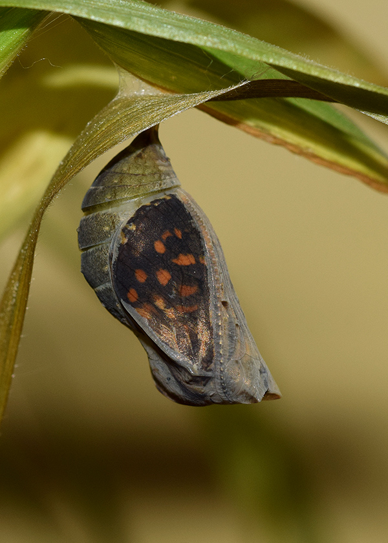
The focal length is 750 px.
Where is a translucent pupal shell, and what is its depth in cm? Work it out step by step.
Location: (169, 281)
Endpoints: (111, 161), (229, 403)
Apparent span = sqrt((229 - 111)^2 + (403 - 161)^2) = 269 px
Real span ≈ 1.8 cm
Distance from the camera = focal length * real span / apparent span = 750 * 1.8 / 269 = 5.0 cm
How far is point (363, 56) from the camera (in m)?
0.059
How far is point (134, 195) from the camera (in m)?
0.050
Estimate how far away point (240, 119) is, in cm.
4.9
